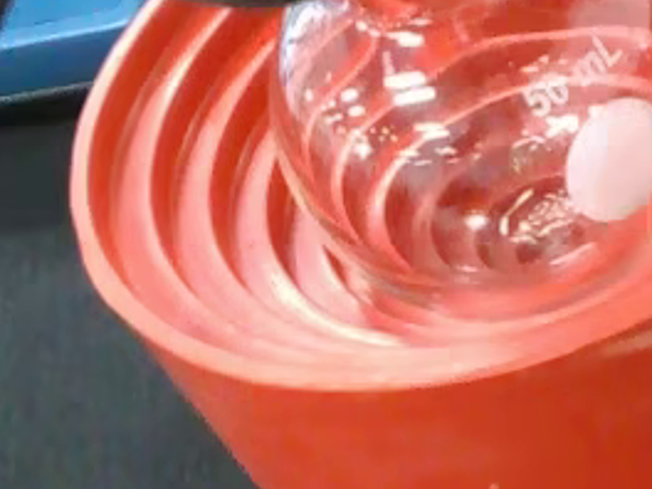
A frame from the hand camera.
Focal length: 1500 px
Is the camera more than 0.09 m away from the surface at (100, 391)?
Answer: Yep
Point to the matt red ribbed stand.
Answer: (561, 413)
